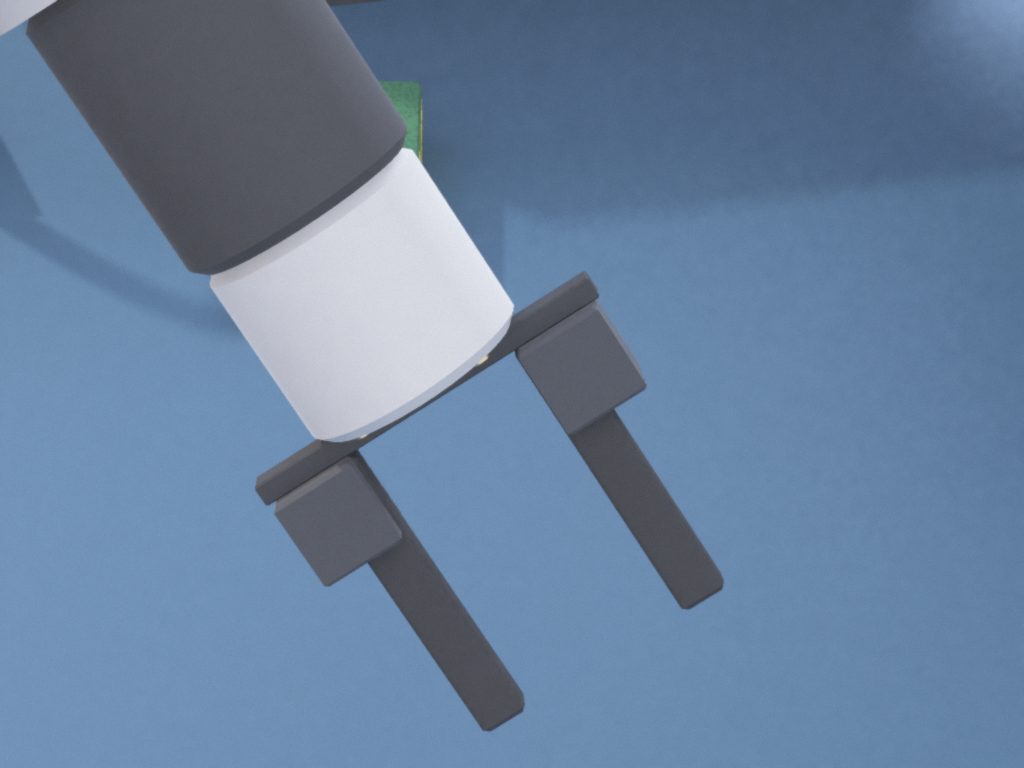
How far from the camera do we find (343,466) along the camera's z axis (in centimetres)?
65.7

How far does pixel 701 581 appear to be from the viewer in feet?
2.21

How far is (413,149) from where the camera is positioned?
3.506ft

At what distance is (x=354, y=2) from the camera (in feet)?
3.92

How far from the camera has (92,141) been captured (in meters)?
1.12

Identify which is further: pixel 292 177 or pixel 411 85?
pixel 411 85

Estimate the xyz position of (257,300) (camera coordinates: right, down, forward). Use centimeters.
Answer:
(-6.1, -2.0, 63.3)

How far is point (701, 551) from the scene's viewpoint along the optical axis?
672 mm

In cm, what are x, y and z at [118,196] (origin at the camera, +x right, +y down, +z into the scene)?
(-16.2, -7.7, 109.4)

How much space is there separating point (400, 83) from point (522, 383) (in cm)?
16.1

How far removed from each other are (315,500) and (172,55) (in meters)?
0.12

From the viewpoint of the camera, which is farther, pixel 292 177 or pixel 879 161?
pixel 879 161

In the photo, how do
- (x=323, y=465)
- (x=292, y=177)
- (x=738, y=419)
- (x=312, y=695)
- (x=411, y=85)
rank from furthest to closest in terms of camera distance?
(x=411, y=85)
(x=738, y=419)
(x=312, y=695)
(x=323, y=465)
(x=292, y=177)

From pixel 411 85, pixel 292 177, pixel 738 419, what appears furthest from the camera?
pixel 411 85

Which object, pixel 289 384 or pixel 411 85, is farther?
pixel 411 85

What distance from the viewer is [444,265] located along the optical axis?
63.7cm

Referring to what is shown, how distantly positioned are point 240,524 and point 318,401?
0.32 m

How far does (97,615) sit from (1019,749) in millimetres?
319

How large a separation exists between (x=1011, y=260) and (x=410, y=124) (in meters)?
0.25

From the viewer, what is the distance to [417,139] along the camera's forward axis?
1074mm

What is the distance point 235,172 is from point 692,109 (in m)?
0.55

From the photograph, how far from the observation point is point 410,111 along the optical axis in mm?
1087

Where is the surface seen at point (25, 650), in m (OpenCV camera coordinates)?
(-0.167, 0.092, 0.913)
